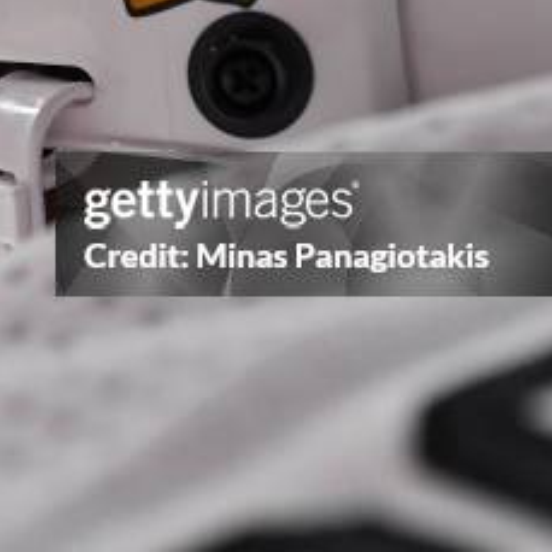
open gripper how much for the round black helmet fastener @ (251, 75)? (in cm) 2.2 centimeters
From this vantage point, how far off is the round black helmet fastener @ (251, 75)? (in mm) 411 millimeters
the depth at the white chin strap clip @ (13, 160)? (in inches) 17.0 inches
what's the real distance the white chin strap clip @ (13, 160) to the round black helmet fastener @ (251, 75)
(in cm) 4.8 centimeters
